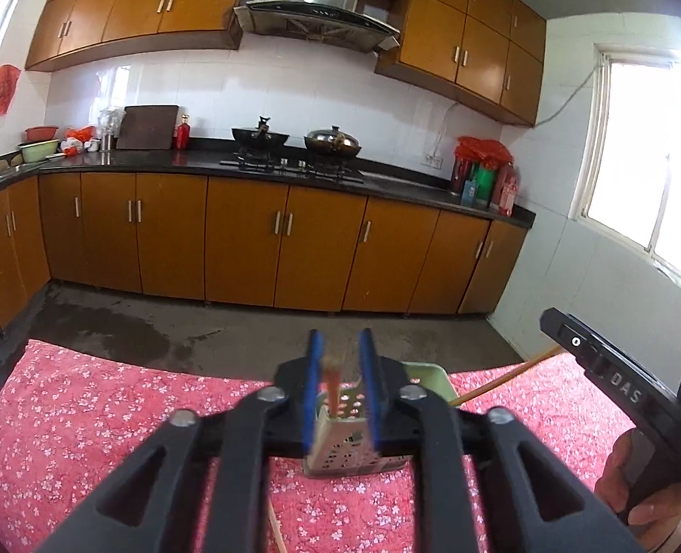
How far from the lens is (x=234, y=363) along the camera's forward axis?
3.885 ft

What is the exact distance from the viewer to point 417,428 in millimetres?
67

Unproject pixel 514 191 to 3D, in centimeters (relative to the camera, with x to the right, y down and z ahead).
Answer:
(111.0, -53.8, 155.2)

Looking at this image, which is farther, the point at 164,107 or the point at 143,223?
the point at 164,107

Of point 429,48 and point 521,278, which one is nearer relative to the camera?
point 429,48

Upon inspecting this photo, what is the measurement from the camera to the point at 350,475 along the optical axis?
0.28 m

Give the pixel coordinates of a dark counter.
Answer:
(389,184)

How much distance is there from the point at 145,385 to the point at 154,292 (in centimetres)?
126.6

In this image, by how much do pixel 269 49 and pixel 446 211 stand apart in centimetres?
143.8

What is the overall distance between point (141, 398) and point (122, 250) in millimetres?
1272

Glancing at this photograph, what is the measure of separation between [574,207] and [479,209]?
0.64 meters

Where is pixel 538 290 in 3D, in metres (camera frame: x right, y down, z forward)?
(1.259, 0.097, 1.529)

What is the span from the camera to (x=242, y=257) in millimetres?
1349

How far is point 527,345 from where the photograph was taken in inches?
62.13

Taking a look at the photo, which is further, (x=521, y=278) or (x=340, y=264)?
(x=521, y=278)

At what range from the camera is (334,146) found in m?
1.35

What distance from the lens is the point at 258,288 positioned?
145.5 centimetres

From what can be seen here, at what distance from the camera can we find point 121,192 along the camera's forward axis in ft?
3.44
